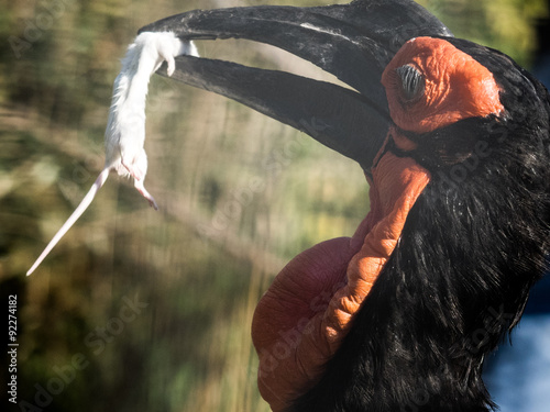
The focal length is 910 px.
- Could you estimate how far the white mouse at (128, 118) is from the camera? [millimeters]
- 593 millimeters
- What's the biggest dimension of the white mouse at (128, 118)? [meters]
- 0.185 meters
